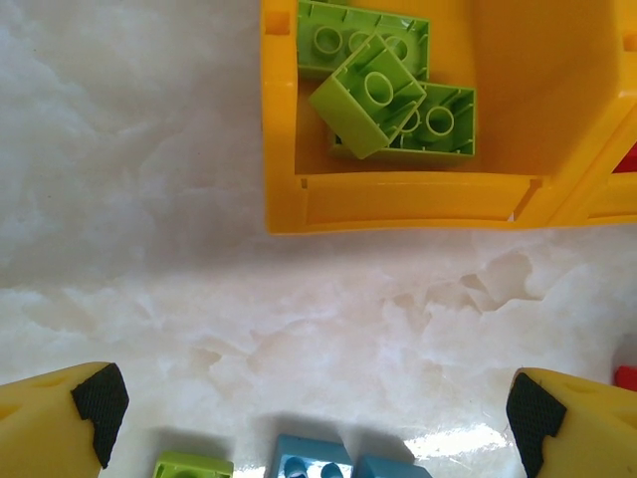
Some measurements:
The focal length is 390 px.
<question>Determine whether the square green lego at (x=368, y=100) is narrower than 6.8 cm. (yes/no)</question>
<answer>Yes</answer>
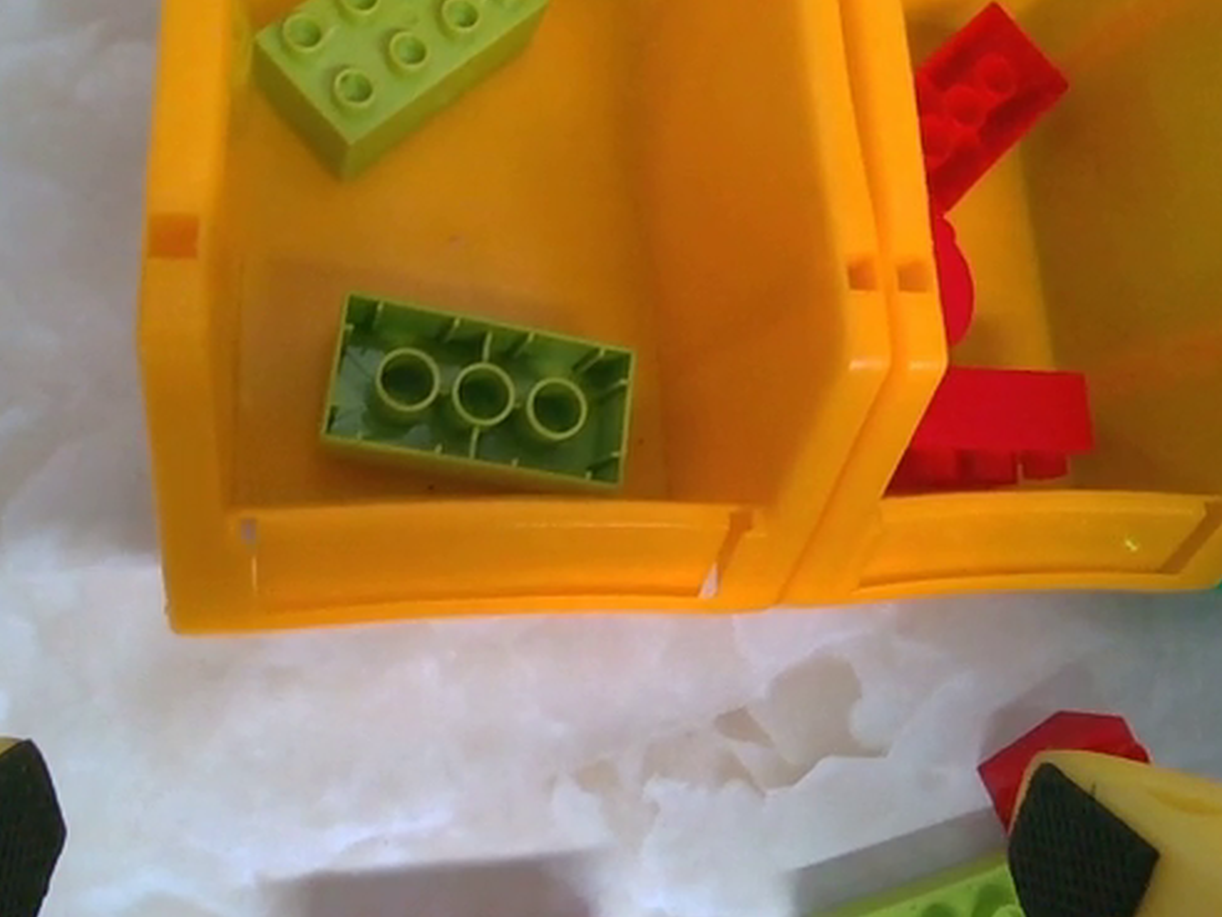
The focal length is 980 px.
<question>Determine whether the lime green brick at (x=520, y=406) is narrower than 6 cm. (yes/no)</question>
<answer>Yes</answer>
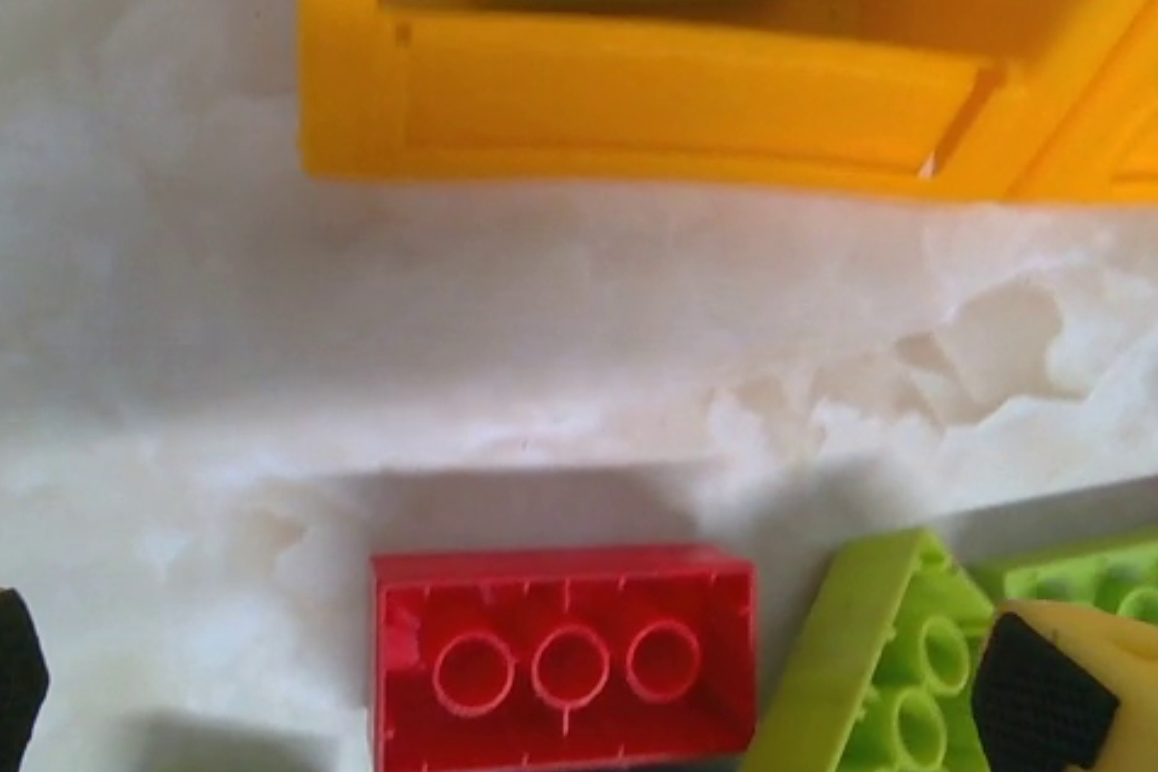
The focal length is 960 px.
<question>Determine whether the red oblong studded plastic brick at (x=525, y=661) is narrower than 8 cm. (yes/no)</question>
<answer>Yes</answer>
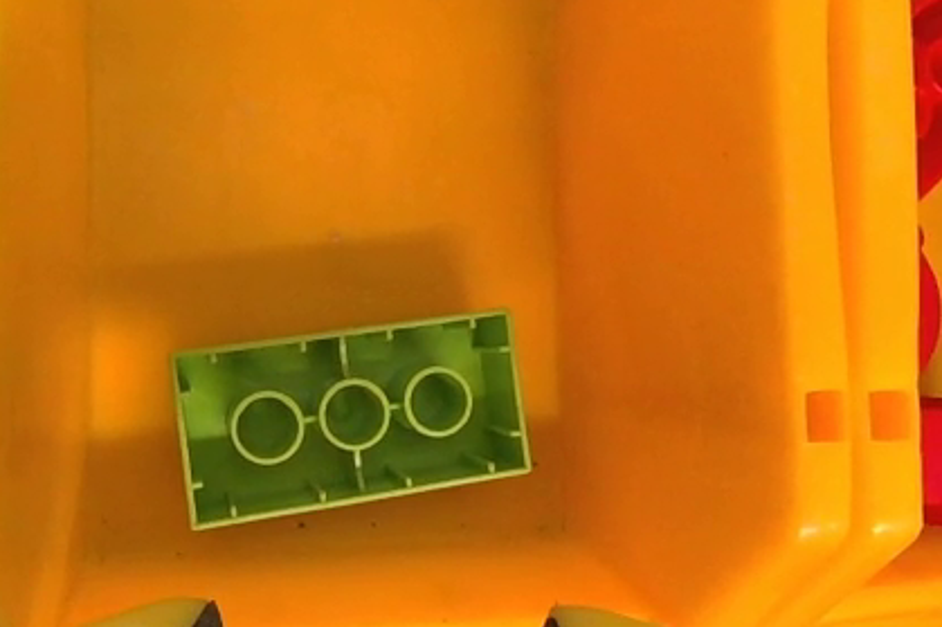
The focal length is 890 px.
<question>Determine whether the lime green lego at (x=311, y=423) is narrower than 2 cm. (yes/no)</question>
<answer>No</answer>
